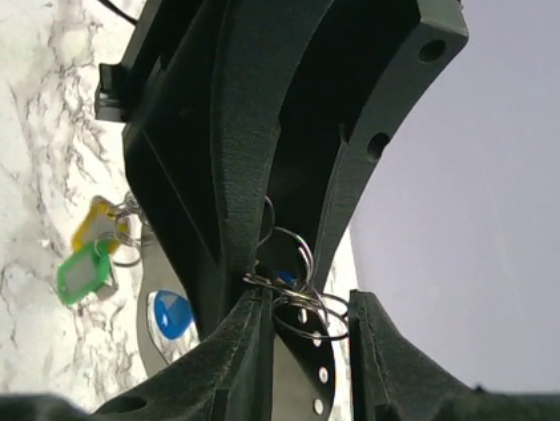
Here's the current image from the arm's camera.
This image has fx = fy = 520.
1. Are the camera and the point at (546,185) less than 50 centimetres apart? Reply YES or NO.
NO
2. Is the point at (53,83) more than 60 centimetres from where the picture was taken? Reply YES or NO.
NO
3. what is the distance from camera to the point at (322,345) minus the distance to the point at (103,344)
-26.8 centimetres
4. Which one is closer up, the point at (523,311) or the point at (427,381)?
the point at (427,381)
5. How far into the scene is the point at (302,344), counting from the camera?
14.7 centimetres
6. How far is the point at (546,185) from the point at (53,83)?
62.4 centimetres
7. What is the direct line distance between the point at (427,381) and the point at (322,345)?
6.9 centimetres
